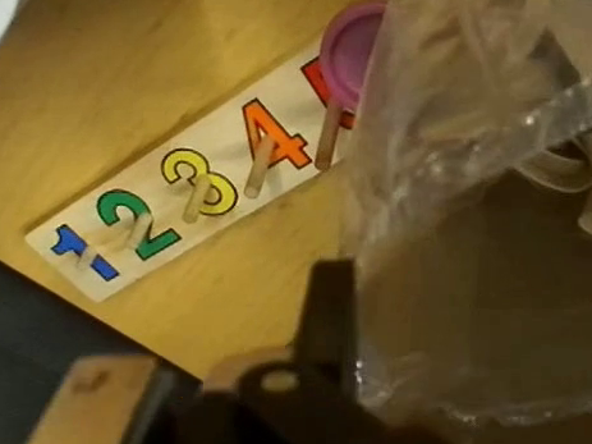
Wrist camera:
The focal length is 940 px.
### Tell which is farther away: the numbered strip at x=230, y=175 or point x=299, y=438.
The numbered strip at x=230, y=175.

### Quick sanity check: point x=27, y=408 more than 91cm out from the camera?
No.

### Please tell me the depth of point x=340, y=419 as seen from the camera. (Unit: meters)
0.109m.

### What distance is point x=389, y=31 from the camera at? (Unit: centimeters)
19.2cm.

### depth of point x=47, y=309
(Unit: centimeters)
52.8cm.

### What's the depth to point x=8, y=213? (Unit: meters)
0.502m.

